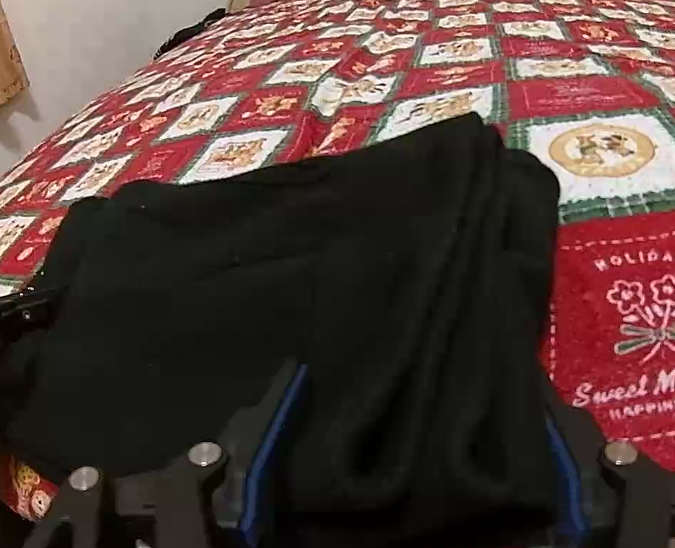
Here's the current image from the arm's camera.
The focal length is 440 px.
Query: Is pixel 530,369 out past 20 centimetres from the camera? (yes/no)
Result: No
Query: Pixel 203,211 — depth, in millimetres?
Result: 173 millimetres
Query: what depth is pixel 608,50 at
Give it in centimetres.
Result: 33.2 centimetres
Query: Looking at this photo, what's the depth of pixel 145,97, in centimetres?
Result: 62.8 centimetres
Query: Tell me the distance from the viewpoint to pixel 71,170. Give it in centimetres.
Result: 45.7 centimetres
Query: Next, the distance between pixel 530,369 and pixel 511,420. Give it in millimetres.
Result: 14 millimetres
